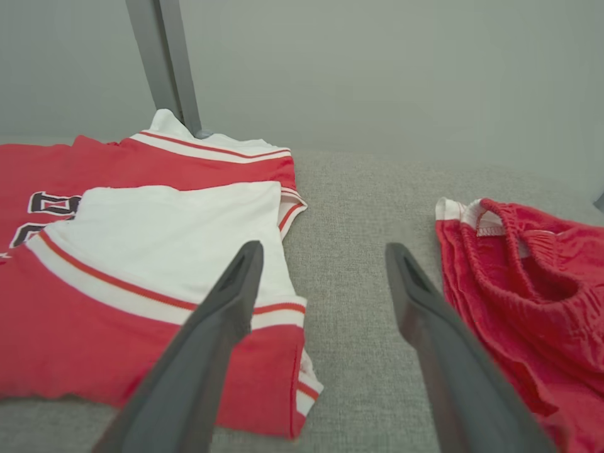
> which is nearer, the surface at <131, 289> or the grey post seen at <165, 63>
the surface at <131, 289>
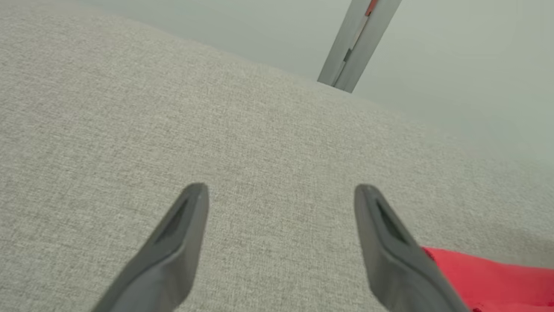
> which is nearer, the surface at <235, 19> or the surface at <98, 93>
the surface at <98, 93>
